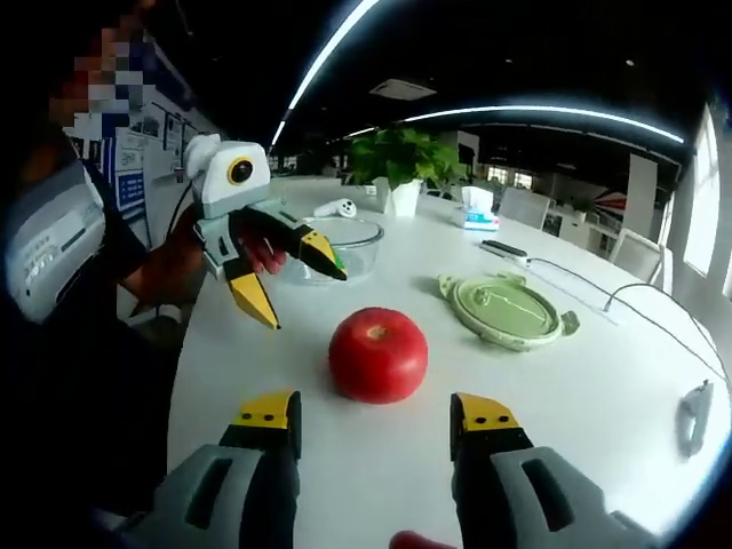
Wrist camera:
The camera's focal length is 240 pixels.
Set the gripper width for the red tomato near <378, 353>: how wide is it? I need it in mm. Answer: Approximately 66 mm
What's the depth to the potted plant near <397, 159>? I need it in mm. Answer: Approximately 653 mm
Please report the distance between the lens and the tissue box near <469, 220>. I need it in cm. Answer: Approximately 68.2 cm
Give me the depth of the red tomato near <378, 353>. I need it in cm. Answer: Approximately 14.4 cm
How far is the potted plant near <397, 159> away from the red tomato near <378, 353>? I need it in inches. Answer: Approximately 25.8 in
